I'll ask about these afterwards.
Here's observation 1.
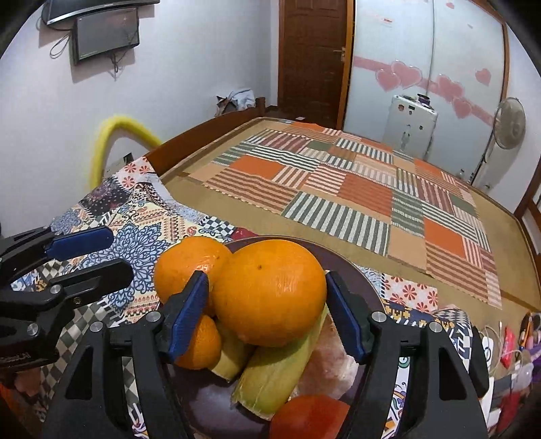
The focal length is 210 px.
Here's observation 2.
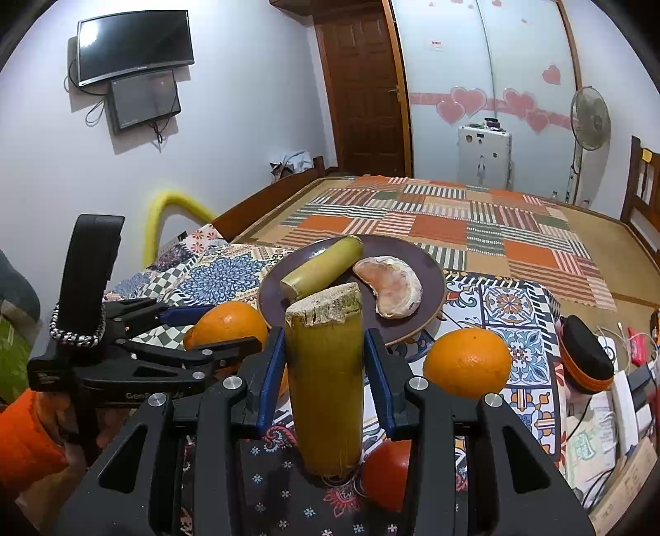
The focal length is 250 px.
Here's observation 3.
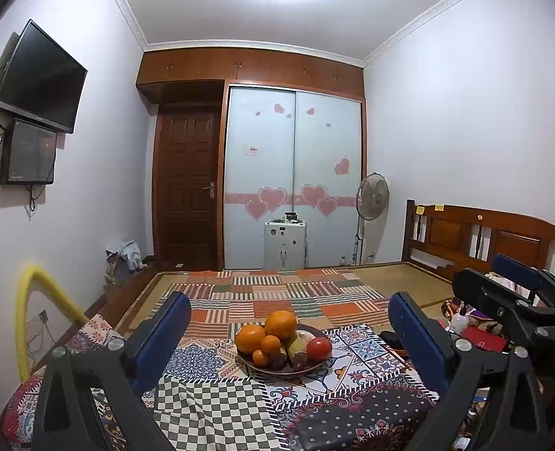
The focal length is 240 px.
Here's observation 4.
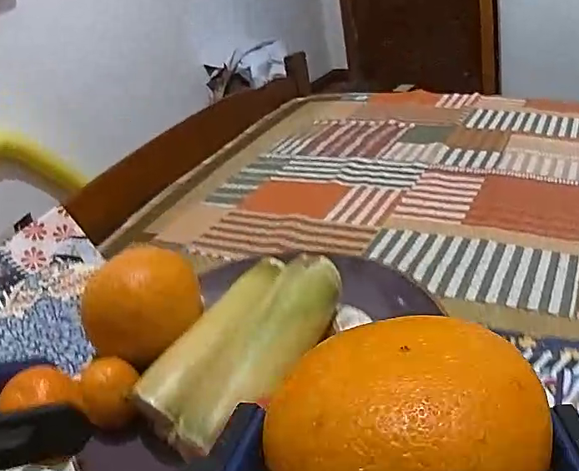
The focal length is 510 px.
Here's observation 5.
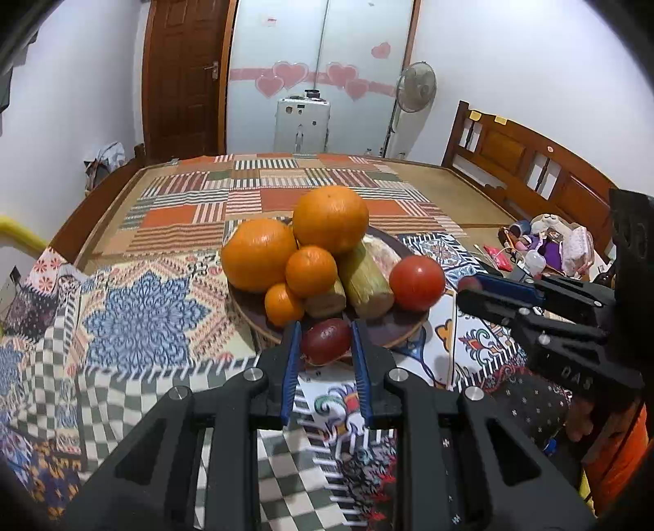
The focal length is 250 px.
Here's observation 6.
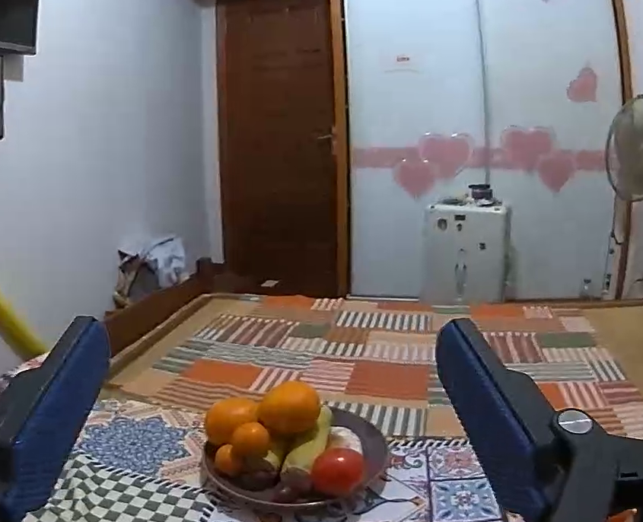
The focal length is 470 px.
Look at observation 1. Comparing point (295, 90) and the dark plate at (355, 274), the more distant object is point (295, 90).
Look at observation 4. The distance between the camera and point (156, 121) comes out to one thousand eight hundred eight millimetres.
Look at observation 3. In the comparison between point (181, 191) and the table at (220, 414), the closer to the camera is the table at (220, 414).
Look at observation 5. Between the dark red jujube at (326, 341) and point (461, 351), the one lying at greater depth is point (461, 351).
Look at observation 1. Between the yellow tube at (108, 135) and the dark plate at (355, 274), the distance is one thousand three hundred eight millimetres.
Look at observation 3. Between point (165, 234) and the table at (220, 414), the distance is two thousand eight hundred forty-three millimetres.
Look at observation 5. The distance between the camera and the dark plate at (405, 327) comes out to one hundred ninety-five millimetres.
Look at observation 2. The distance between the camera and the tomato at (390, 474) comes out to ninety-five millimetres.
